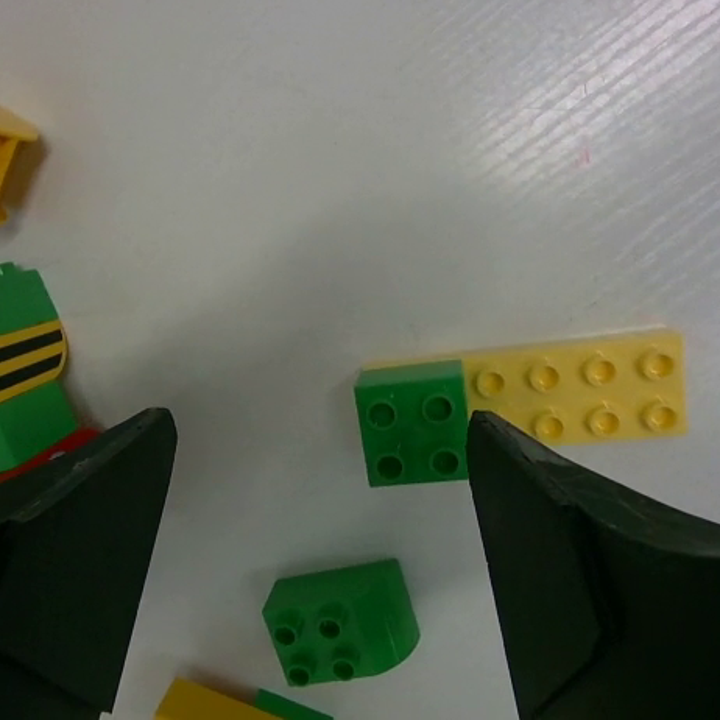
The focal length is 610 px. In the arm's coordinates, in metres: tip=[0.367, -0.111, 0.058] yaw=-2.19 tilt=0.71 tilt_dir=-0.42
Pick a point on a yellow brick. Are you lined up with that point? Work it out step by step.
Yellow brick: pixel (197, 695)
Spot straight below the gripper: (353, 370)
Gap right in the image ≈ -0.059 m
Gap up in the image ≈ -0.126 m
Image right, in the arm's axes = (cos(yaw), sin(yaw)) = (cos(-2.19), sin(-2.19)) = (-0.580, -0.814)
Image up, in the arm's axes = (-sin(yaw), cos(yaw)) = (0.814, -0.580)
Move = gap right * image right + gap up * image up = -0.059 * (-0.580, -0.814) + (-0.126) * (0.814, -0.580) = (-0.068, 0.121) m
Goal = tip + move = (0.367, -0.111) + (-0.068, 0.121) = (0.299, 0.010) m
Distance to move = sqrt((-0.068)^2 + 0.121^2) = 0.139 m
Lined up (within 0.02 m)? 0.139 >= 0.02, so no
